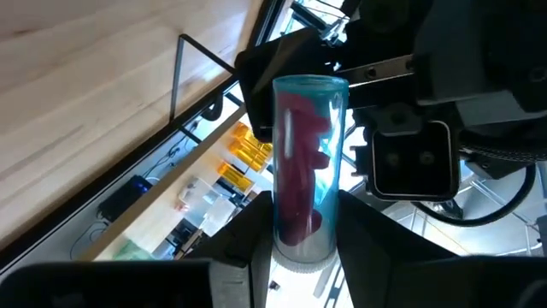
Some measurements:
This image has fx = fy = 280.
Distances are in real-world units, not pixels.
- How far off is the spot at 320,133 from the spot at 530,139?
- 0.128 metres.
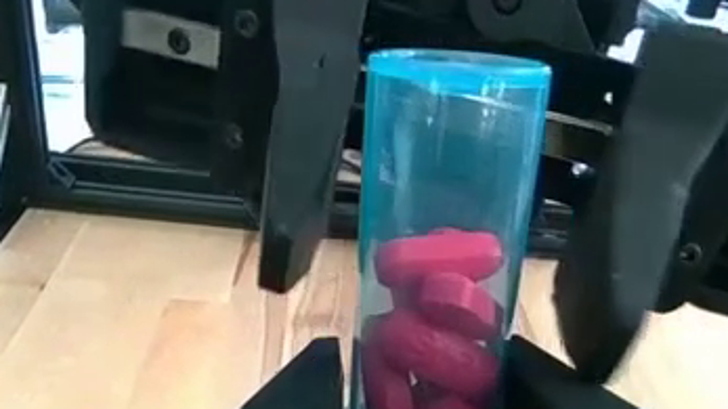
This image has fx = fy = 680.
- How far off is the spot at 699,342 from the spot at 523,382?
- 0.517 metres.
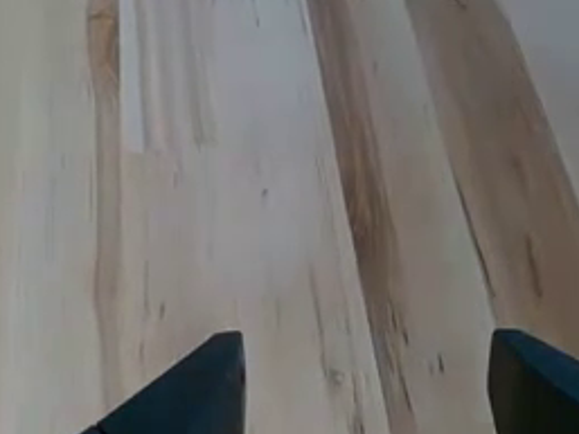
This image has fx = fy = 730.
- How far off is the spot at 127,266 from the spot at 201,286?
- 0.031 metres.
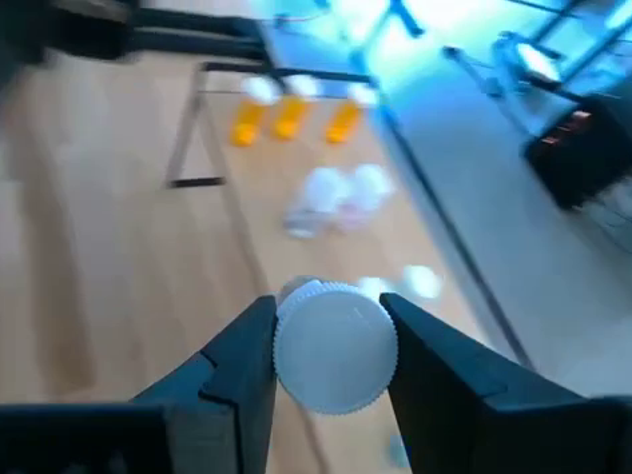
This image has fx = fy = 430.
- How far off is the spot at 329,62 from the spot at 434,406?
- 2.647 metres.
